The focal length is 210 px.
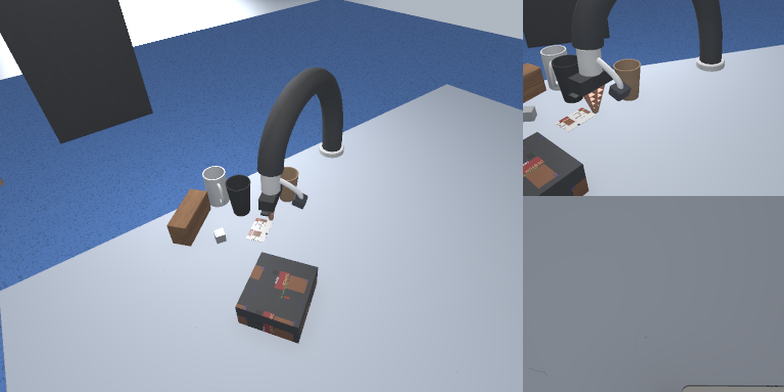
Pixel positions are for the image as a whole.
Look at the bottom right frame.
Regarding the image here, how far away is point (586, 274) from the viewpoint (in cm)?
7.6

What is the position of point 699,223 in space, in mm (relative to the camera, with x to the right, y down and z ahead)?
(16, -24, 72)

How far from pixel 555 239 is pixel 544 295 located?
2.1cm

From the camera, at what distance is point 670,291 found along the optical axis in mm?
80

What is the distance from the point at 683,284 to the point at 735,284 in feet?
0.065

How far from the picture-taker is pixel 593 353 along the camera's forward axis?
8.7 cm

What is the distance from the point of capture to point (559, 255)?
0.240 feet

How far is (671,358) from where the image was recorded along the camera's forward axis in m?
0.090

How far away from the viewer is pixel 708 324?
0.279 feet

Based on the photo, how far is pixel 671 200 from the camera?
6.9cm

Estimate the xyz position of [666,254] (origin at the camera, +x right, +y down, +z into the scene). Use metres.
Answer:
(0.005, -0.014, 0.075)

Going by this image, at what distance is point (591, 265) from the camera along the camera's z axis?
0.075 m

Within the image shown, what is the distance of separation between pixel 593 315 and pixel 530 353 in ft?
0.104

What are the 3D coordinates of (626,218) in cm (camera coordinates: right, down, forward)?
(-0.9, -2.5, 7.0)

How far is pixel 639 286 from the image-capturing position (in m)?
0.078
